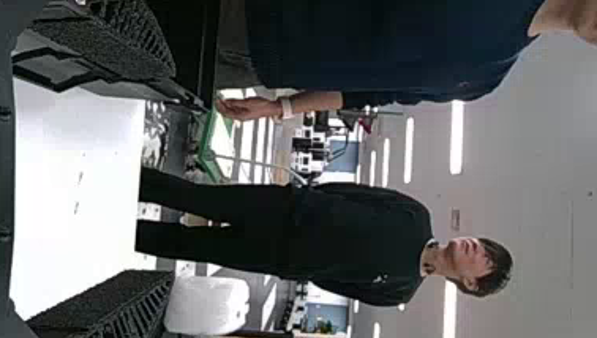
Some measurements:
Of the spot at column 580, row 264 and the spot at column 54, row 136, which is a longer way from the camera? Tell me briefly.
The spot at column 580, row 264 is deeper.

Depth of the spot at column 594, row 278 from the viewer? Round it. Tell me briefly.
About 2.0 meters from the camera.

Work out how far the spot at column 563, row 335 is from the spot at column 594, row 278. Round it. Tell me briefly.
It comes to 0.5 meters.

For the spot at column 468, row 144 and the spot at column 563, row 335, which is farther from the camera? Tell me briefly.
The spot at column 468, row 144, I'd say.

I need to know: is the spot at column 553, row 266 over 3.9 meters from the camera? Write 1 for yes and 0 for no.
0

Range to the spot at column 559, row 43? Round it. Tell me briefly.
Depth: 2.6 meters.

What distance is there between the spot at column 54, row 136 and the spot at column 553, row 266? Round it. Tell me briefly.
Somewhere around 3.0 meters.

dist the spot at column 580, row 264 to the spot at column 559, row 43? Round it. Tell me briefly.
Approximately 1.6 meters.

